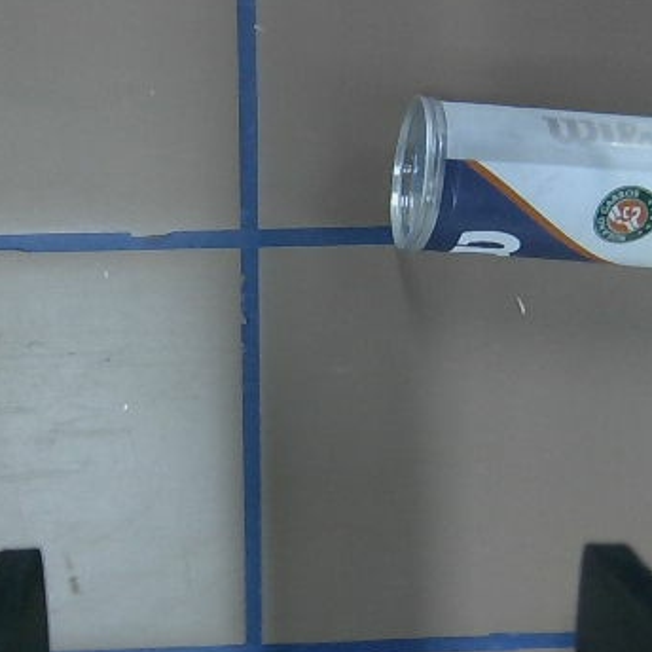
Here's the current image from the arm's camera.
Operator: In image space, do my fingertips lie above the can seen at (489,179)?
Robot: no
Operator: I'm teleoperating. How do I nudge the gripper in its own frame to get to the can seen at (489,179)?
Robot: right 93 mm, up 65 mm, forward 266 mm
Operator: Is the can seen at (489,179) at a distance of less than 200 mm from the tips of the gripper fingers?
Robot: no
